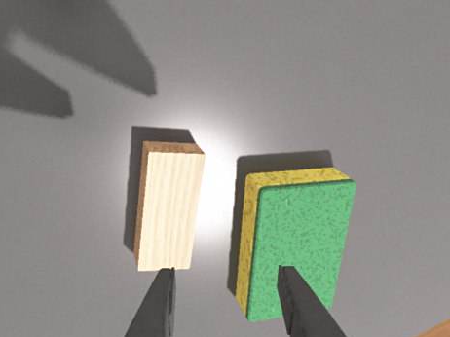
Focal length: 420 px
<question>How far is the block seen at column 168, row 205 from where the picture was taken?</question>
<answer>24.7 cm</answer>
<question>my fingertips and the sponge seen at column 291, row 235, less than 20 cm apart? Reply YES or NO.</question>
<answer>YES</answer>
<question>Gripper aimed at the block seen at column 168, row 205, within 5 cm? Reply YES or NO.</question>
<answer>YES</answer>
<question>Operator question: how far should I jog the arm left/right and up/down to center on the spot at pixel column 355, row 320?</question>
<answer>right by 12.5 cm / down by 16.8 cm</answer>
<question>Quick sanity check: is the spot at pixel column 375, row 213 closer than 10 cm to the end effector tips? Reply YES or NO.</question>
<answer>NO</answer>
<question>Determine the axial distance between the fingertips and the spot at pixel column 355, row 320.</question>
<answer>12.6 cm</answer>
